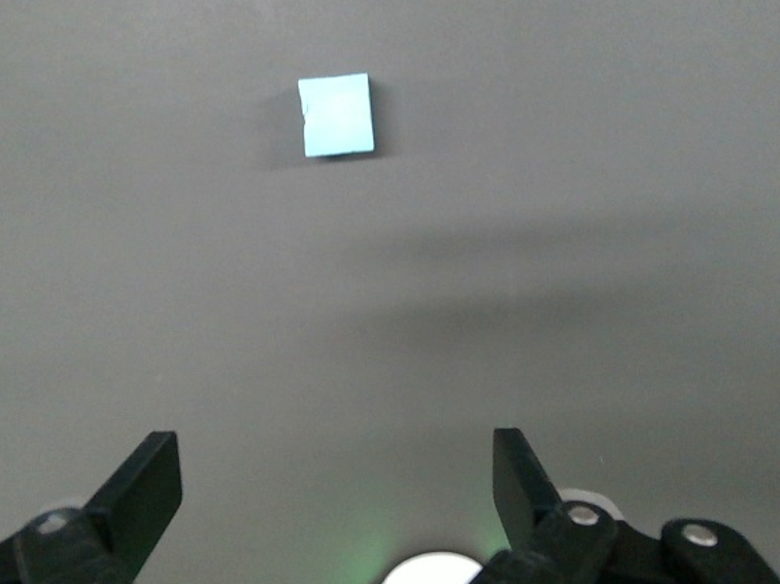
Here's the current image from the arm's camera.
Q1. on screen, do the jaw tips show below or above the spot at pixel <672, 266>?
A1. The jaw tips appear below the spot at pixel <672, 266> in the frame.

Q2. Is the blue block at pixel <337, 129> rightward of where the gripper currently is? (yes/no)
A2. No

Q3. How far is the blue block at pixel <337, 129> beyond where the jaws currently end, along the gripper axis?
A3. About 31 centimetres along the axis.

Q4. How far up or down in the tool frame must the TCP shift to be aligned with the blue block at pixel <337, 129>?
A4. Move the gripper 15 centimetres up.

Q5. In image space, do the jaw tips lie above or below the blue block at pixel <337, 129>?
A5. In the picture, the jaw tips are below the blue block at pixel <337, 129>.

